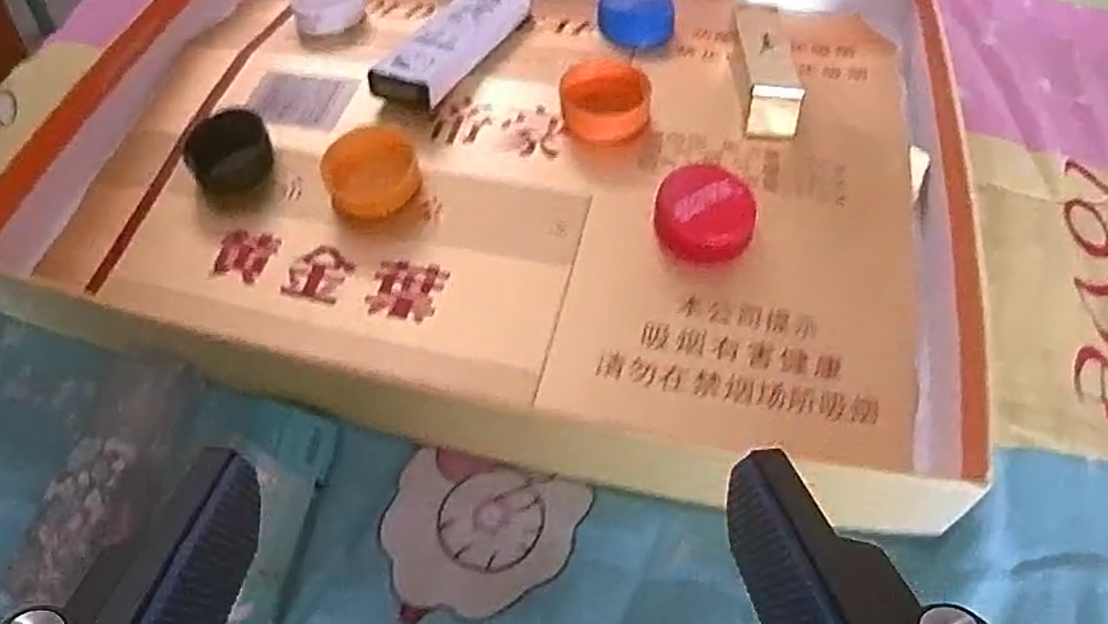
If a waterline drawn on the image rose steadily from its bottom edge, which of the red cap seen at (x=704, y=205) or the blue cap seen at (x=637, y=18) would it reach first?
the red cap
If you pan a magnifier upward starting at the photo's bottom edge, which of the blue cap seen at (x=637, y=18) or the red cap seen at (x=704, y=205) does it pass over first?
the red cap
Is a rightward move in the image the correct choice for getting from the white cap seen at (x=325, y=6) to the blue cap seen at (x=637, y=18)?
yes
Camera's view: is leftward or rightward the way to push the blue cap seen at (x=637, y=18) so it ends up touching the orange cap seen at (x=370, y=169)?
leftward
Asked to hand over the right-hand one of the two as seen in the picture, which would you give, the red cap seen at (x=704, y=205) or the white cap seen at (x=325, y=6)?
the red cap
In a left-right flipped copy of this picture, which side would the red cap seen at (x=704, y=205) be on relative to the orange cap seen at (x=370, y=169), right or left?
left
